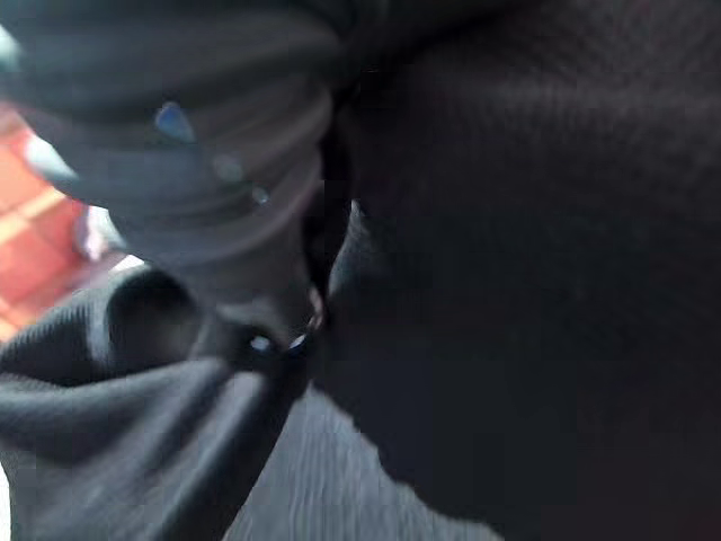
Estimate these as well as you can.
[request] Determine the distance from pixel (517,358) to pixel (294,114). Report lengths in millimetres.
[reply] 68 mm
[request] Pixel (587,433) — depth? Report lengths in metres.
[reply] 0.076 m
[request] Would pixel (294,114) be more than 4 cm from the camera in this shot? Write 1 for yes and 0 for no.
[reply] 1
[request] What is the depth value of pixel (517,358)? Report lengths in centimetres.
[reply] 8.0 cm
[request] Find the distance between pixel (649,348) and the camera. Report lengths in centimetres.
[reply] 6.8 cm
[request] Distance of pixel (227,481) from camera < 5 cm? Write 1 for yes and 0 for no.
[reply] 0
